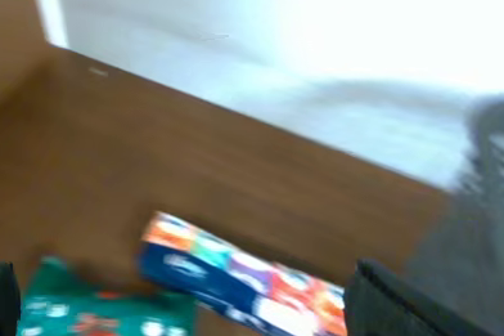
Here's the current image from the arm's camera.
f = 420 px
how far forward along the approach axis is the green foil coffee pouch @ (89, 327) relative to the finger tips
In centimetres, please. 23.4
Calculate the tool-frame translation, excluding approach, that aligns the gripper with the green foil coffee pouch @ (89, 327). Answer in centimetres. left: 10.7, down: 30.2
